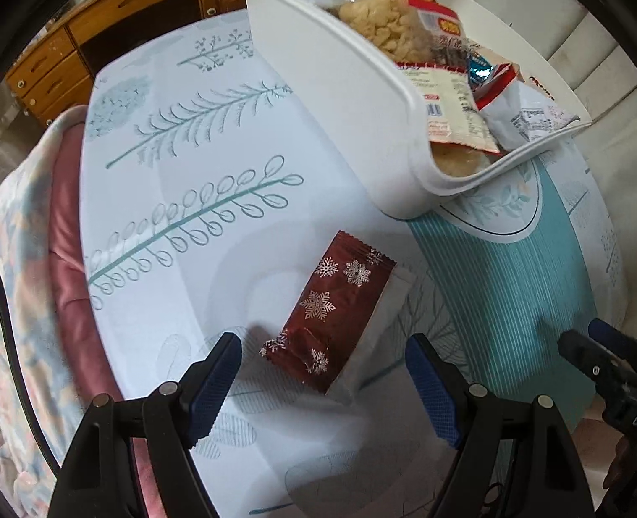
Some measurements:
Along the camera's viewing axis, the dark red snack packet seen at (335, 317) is 0.124 m out.
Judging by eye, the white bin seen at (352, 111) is 0.114 m from the camera.
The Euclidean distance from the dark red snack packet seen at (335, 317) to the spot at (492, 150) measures 0.123 m.
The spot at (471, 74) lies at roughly 0.121 m from the camera.
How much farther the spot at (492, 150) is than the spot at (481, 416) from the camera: 0.051 m.
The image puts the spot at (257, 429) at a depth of 0.117 m.
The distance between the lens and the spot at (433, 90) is 0.117 m.
